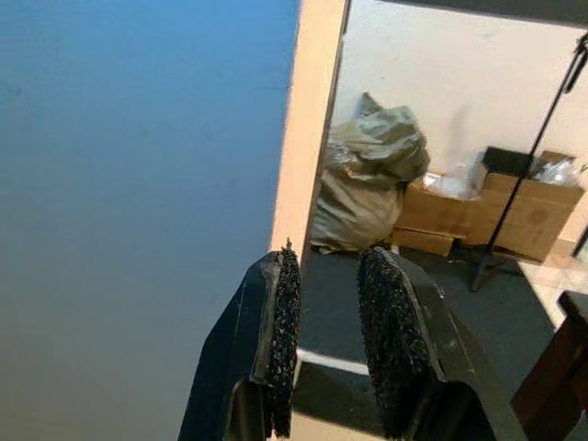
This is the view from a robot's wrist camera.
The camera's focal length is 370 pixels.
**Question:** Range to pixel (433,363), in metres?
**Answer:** 0.066 metres

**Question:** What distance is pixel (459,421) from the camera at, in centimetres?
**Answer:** 6.6 centimetres

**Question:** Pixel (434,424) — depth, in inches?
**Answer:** 2.7 inches

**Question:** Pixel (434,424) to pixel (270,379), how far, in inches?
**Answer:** 1.2 inches

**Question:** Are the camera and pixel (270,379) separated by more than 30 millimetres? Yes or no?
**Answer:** yes

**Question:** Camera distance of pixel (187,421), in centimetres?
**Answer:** 6.7 centimetres

